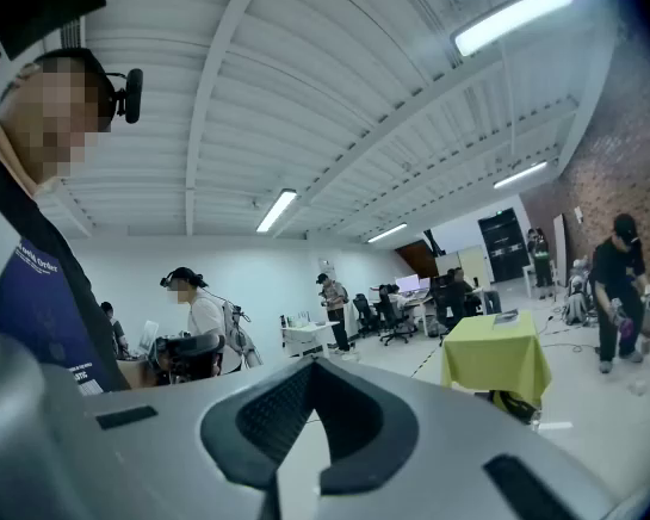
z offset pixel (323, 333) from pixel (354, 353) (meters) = 0.88
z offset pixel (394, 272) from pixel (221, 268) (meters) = 3.27
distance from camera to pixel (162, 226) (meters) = 2.65
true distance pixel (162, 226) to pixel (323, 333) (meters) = 4.08
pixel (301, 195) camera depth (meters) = 2.96
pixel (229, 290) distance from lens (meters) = 3.10
